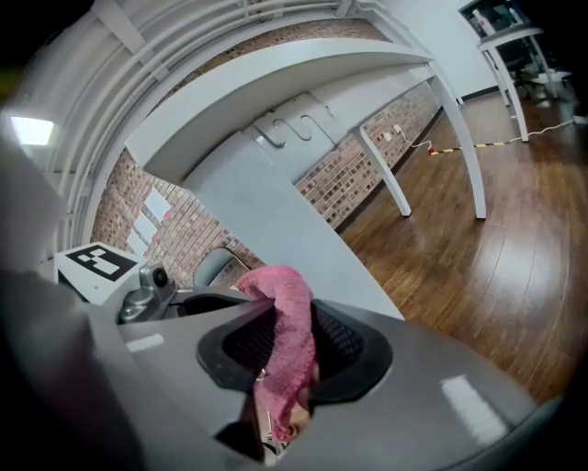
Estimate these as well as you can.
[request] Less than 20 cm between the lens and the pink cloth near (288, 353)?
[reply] Yes.
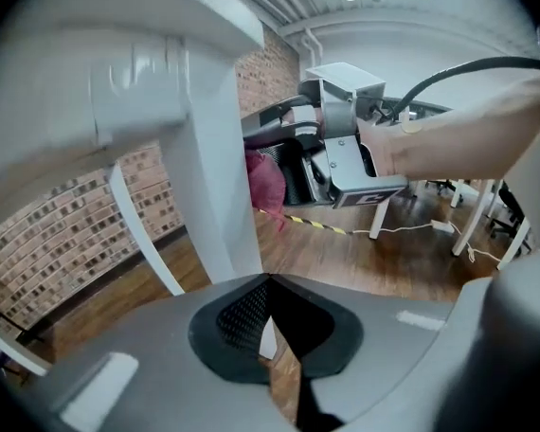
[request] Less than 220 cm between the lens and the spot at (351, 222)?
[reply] Yes.
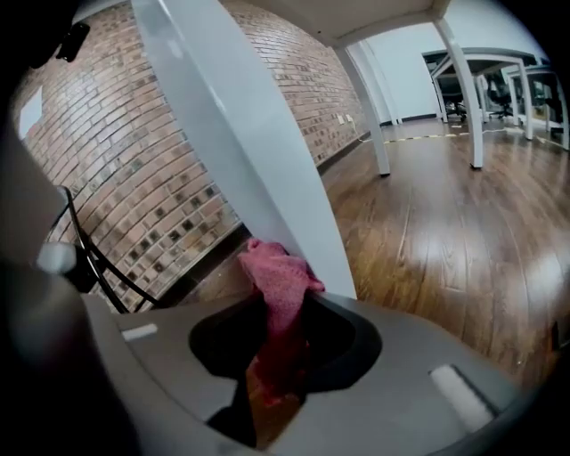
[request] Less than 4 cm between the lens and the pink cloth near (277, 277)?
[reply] No.
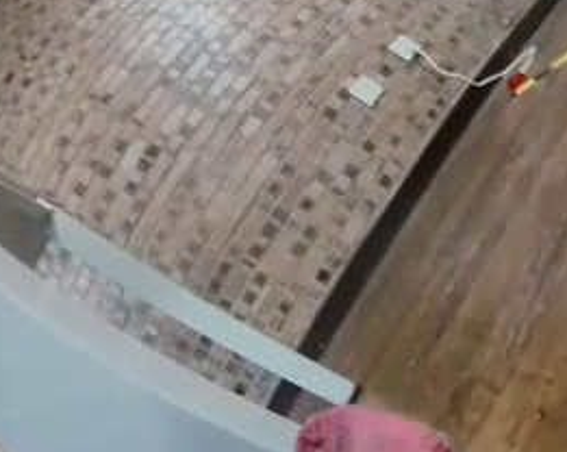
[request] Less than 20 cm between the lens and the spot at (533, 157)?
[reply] No.
